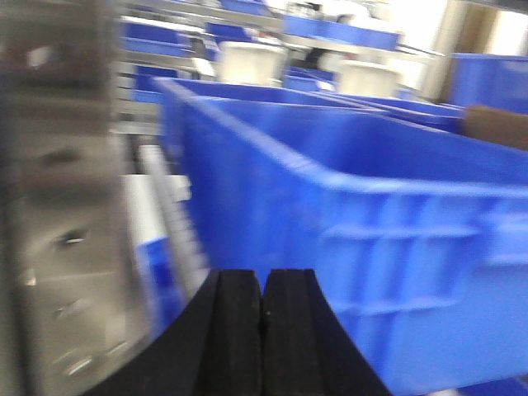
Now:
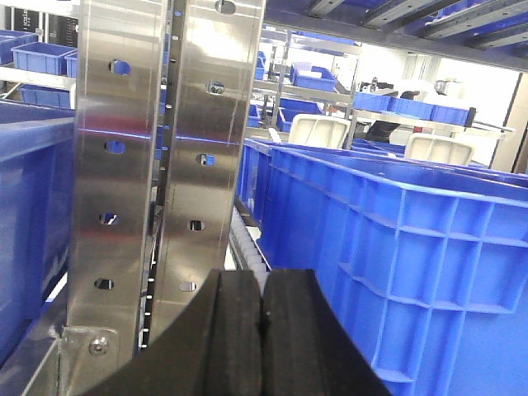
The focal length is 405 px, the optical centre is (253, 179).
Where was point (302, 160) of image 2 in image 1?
[217, 125]
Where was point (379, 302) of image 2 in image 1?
hidden
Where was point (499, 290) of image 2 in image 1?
[439, 280]
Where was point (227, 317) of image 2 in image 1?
on the gripper
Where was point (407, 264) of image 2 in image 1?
[339, 269]
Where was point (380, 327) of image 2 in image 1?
hidden
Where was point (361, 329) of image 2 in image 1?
hidden
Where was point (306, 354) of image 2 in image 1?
on the gripper
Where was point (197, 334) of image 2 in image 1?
on the gripper
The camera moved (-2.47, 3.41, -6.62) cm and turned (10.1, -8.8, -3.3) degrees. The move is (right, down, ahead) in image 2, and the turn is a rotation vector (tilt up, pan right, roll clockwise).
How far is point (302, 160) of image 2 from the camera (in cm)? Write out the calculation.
Same point in image 1: (217, 125)
Lens distortion: small
Corrected for the turn = (217, 125) rotated by (-10.1, 8.8, 3.3) degrees = (281, 197)
Disparity in y = 197 - 160 = 37 px
Pixels from centre = 197 - 179 = 18 px
Depth = (focal length * move down - pixels from centre * move ahead) / disparity = (405 * 3.41 - 18 * (-6.62)) / 37 = (1381.05 - (-119.16)) / 37 = 1500.21 / 37 = 40.5 cm
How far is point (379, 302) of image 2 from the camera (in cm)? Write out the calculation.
Same point in image 1: hidden, so can't triangulate
Depth by eye: about 27.6 cm
